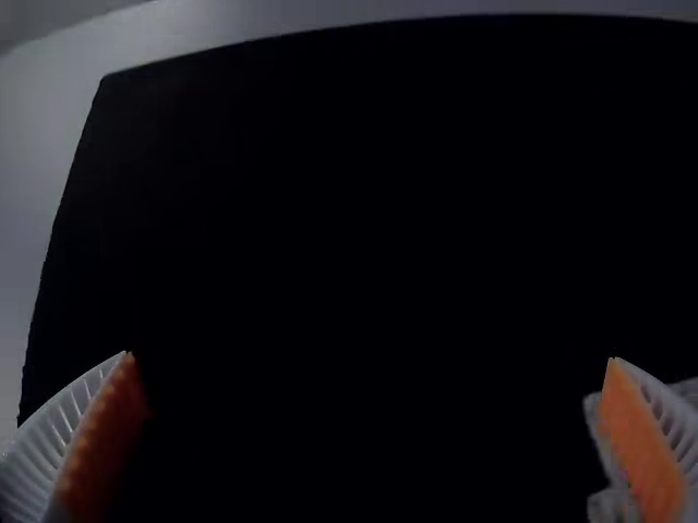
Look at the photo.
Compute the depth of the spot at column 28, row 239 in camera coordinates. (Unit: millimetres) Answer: Roughly 419mm
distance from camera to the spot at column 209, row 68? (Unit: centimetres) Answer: Roughly 55.6cm
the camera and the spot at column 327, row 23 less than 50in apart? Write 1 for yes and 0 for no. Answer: 1
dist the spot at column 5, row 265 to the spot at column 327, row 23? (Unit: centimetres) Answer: Roughly 43.4cm
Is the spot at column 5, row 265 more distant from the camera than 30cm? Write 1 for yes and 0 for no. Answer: 1
